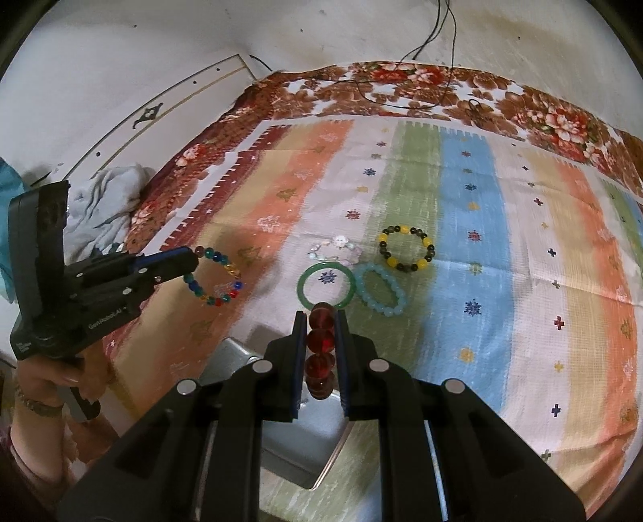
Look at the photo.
What's the distance from my viewpoint to the point at (444, 389) in centimeters?
Looks like 6.4cm.

depth from camera for the point at (369, 390)
Answer in centimeters.
It's roughly 7.1cm from the lens.

By how much does the camera's distance to the point at (144, 223) exceed its distance to the point at (351, 441) in centimeters?
I'd say 29.0cm.

How far away from the viewer does the point at (421, 262) sit in centimeters?
Maybe 30.6cm.

From the camera, how far is the point at (424, 233) in centimeters?
Somewhere near 33.5cm.

